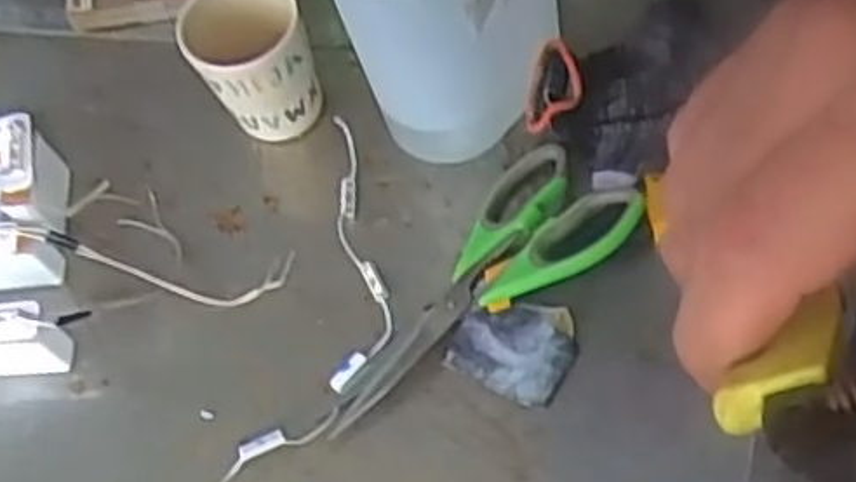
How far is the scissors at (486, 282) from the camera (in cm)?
63.1
